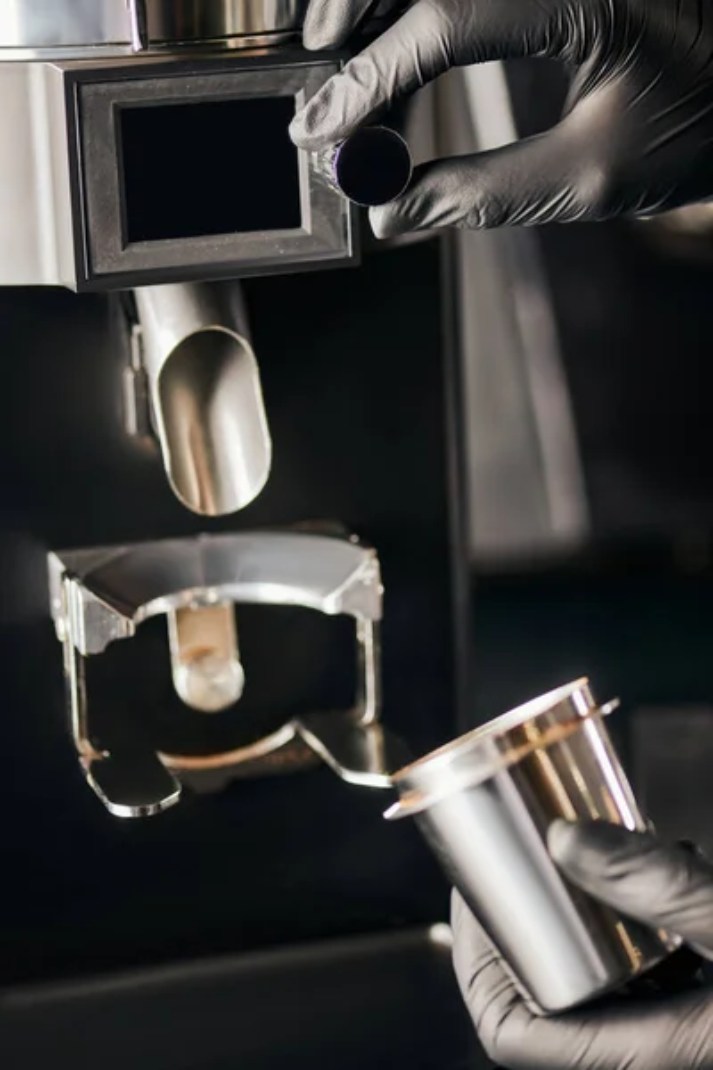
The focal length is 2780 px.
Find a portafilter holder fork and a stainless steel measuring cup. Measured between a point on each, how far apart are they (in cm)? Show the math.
Portafilter holder fork: at (209, 621), depth ≈ 84.0 cm
Stainless steel measuring cup: at (512, 855), depth ≈ 73.8 cm
Difference across the image ≈ 10.4 cm
Depth difference = 84.0 - 73.8 = 10.2 cm
Distance = √(difference across the image² + depth difference²) = √(10.4² + 10.2²) = 14.6 cm
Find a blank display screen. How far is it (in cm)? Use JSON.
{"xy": [209, 168], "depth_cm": 72.9}
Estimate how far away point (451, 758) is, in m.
0.729
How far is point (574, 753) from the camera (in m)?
0.736
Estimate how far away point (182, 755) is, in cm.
85.3
